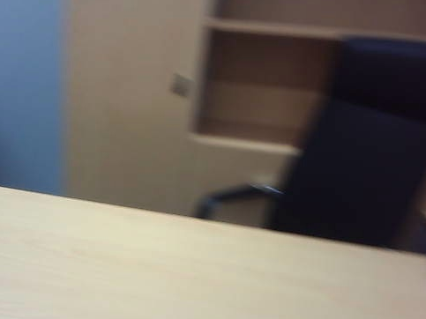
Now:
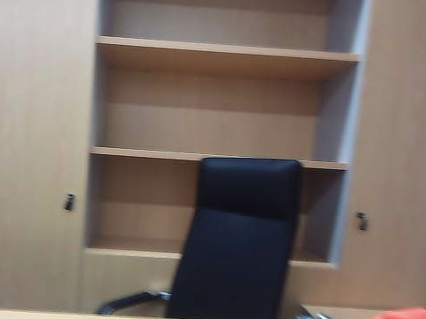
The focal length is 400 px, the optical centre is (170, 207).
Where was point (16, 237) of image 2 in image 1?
[122, 120]
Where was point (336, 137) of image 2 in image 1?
out of view
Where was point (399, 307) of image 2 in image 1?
out of view
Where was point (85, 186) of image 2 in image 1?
[197, 66]
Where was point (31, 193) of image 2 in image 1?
[136, 73]
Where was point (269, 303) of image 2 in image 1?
[395, 218]
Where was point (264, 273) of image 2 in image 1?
[394, 184]
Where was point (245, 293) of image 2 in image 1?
[367, 203]
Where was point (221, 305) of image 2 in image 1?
[336, 211]
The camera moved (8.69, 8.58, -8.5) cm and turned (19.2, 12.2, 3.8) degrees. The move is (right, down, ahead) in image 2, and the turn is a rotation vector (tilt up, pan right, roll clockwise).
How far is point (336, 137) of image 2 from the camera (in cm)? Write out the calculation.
Match in image 1: out of view, so can't triangulate
Depth by eye ≈ 176.2 cm
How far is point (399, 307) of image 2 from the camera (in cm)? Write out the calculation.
Match in image 1: out of view, so can't triangulate
Depth by eye ≈ 168.6 cm
